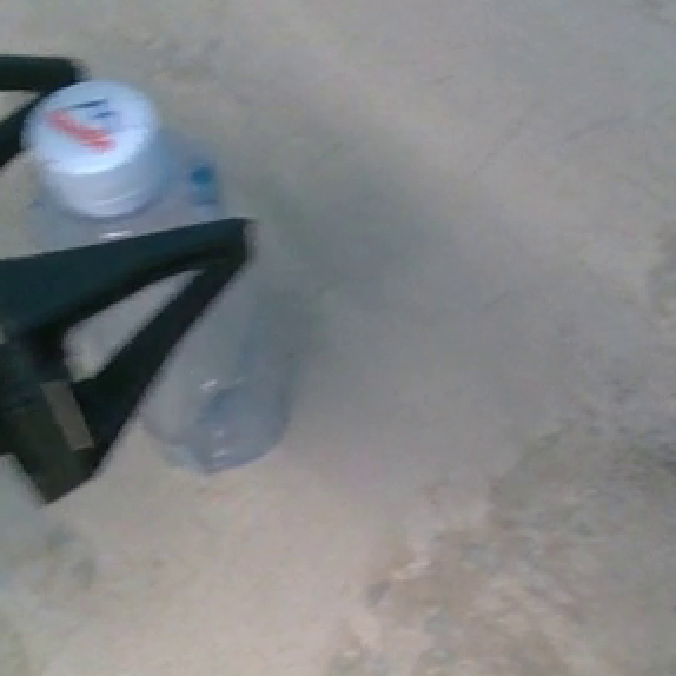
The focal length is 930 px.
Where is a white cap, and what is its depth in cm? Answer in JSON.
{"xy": [97, 142], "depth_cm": 23.3}
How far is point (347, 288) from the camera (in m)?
0.43
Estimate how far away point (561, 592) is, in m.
0.36
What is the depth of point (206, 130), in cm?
47.6
